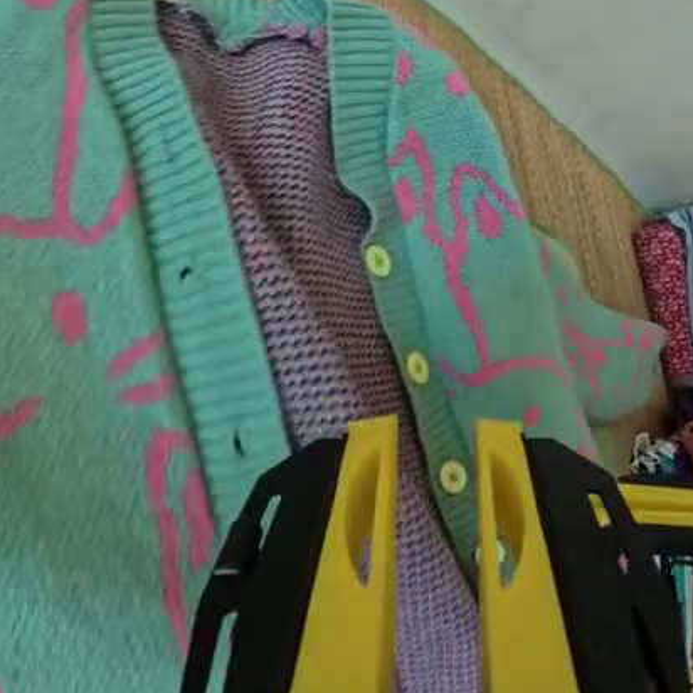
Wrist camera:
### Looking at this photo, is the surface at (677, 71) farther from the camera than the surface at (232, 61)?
Yes

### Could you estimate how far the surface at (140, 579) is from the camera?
16.3 centimeters.

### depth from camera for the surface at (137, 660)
About 14.8 centimeters.

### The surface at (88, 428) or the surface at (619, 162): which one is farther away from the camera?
Probably the surface at (619, 162).

